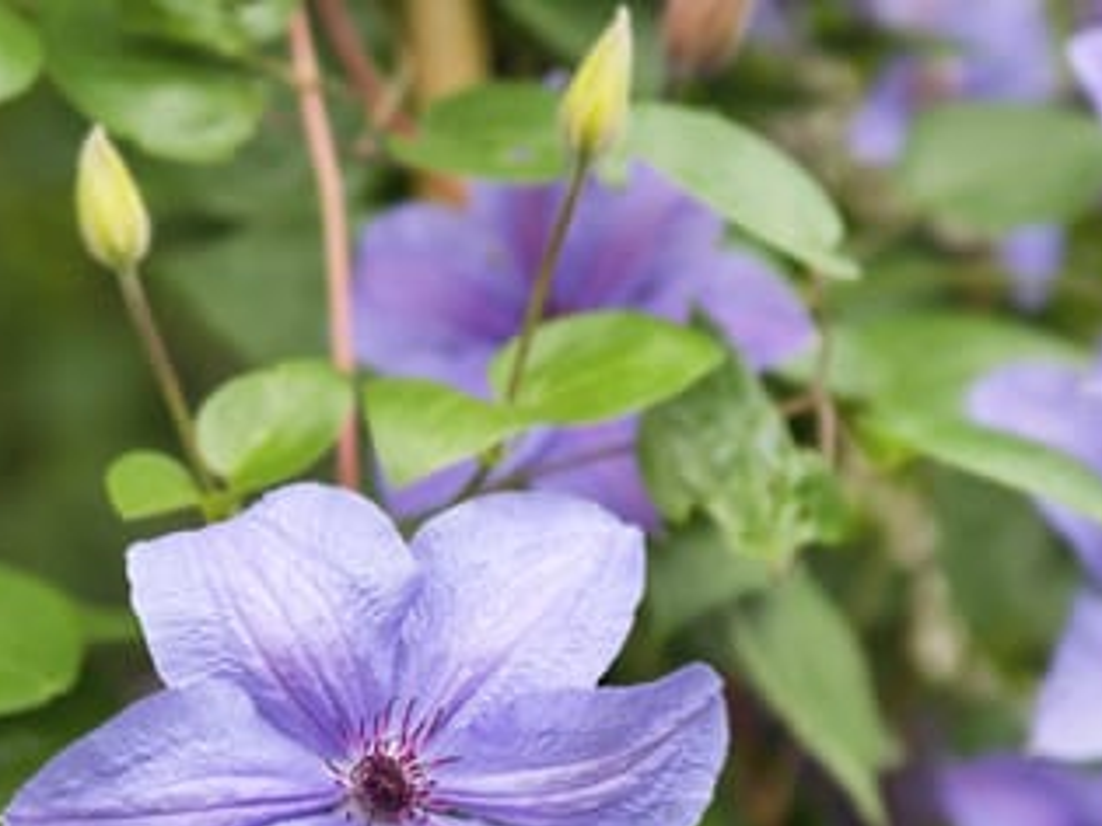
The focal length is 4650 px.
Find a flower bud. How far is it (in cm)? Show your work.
Location: (110, 204)
Opposite edges: (92, 127), (124, 267)
Span in pixels = sqrt((124 - 92)**2 + (267 - 127)**2) = 144 px
Actual span ~ 2.3 cm
Depth = focal length * actual span / span in pixels = 4650 * 2.3 / 144 = 74.3 cm
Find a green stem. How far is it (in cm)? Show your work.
Location: (547, 274)
Opposite edges: (505, 400), (582, 159)
Span in pixels = sqrt((582 - 505)**2 + (400 - 159)**2) = 253 px
Actual span ~ 4.1 cm
Depth = focal length * actual span / span in pixels = 4650 * 4.1 / 253 = 75.4 cm
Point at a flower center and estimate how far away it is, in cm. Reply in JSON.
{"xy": [393, 775], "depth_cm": 70.5}
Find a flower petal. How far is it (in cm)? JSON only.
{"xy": [159, 806], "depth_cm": 68.8}
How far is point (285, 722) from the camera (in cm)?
70.0
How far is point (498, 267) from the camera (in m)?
0.831
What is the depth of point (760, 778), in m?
0.917
